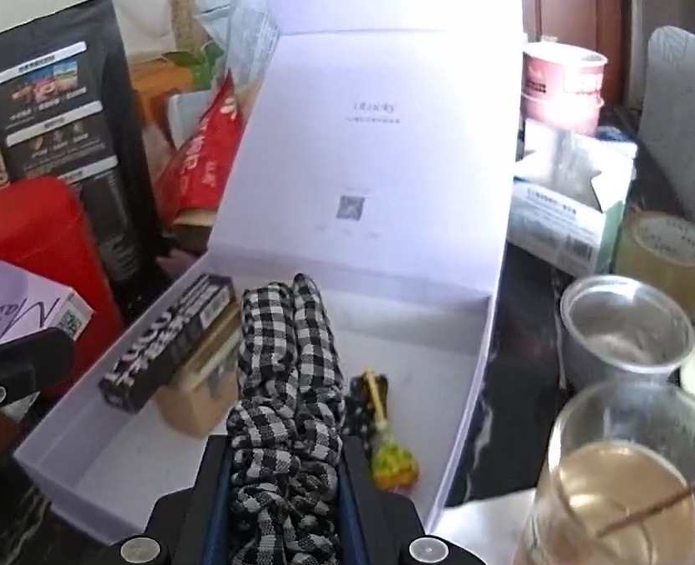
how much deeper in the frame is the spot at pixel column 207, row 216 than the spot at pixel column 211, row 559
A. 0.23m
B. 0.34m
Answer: B
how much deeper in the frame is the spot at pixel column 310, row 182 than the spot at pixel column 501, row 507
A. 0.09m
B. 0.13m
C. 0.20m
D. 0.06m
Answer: B
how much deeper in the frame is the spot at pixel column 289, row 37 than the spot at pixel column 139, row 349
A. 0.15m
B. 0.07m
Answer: A
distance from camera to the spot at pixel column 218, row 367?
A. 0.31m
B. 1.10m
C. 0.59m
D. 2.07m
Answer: A
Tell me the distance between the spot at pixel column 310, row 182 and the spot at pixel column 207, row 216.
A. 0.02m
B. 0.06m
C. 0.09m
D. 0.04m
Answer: C
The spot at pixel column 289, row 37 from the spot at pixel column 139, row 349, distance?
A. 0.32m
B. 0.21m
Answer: A
